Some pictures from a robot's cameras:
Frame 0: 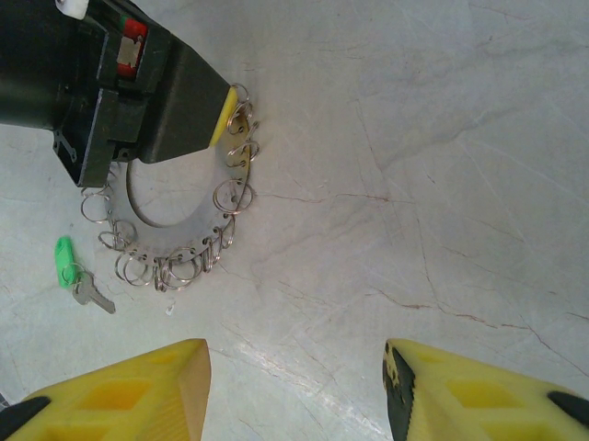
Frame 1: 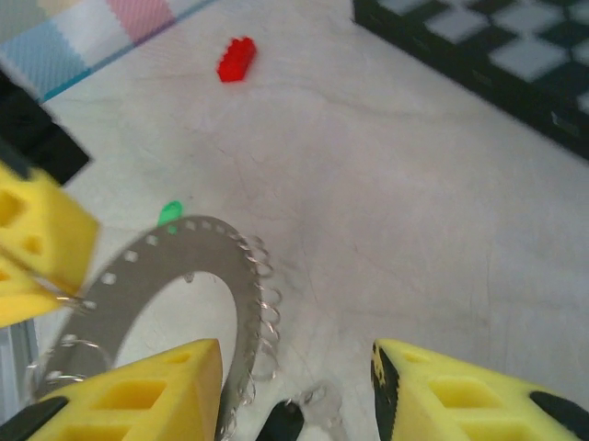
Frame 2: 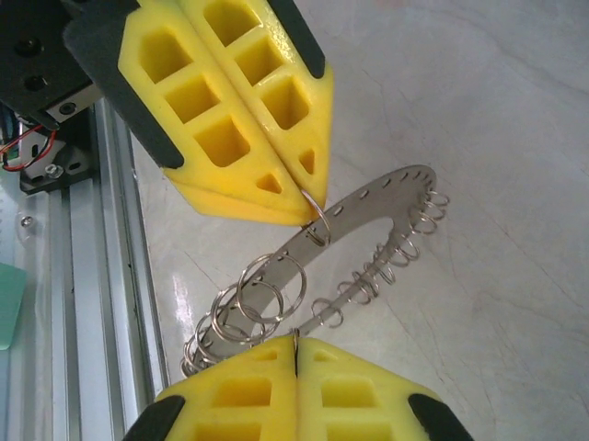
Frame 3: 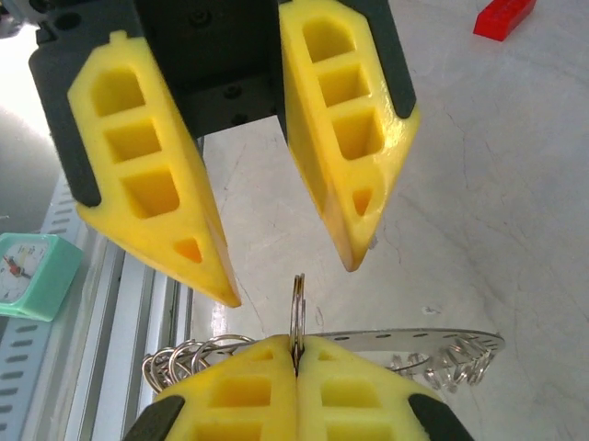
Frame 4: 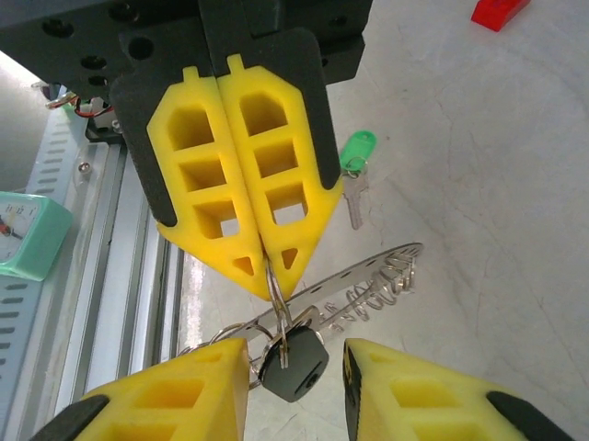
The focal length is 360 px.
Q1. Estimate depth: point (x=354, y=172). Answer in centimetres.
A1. 30.2

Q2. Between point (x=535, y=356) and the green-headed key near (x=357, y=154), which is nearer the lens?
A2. point (x=535, y=356)

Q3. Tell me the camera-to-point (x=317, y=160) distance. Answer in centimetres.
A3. 9.4

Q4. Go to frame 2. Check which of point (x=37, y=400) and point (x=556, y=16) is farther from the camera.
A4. point (x=556, y=16)

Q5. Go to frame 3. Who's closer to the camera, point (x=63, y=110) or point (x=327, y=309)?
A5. point (x=63, y=110)

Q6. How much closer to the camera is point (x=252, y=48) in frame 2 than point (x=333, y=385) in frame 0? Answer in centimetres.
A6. 9.8

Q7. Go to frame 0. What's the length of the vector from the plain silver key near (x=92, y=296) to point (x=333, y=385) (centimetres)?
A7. 20.6

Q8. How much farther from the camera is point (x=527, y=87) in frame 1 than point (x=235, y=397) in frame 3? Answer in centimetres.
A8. 20.0

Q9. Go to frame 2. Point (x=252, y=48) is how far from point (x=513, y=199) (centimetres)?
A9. 24.8

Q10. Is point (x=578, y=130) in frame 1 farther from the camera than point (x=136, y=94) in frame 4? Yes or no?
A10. yes

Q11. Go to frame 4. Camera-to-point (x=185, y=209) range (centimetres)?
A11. 9.4

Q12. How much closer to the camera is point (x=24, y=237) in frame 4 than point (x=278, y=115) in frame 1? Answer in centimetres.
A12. 12.6

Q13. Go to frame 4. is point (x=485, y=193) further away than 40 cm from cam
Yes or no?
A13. no

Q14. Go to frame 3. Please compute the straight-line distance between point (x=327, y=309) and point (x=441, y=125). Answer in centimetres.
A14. 19.3

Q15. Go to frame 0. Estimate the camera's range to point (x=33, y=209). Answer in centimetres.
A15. 34.0

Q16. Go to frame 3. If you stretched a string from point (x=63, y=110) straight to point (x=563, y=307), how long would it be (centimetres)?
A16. 27.4

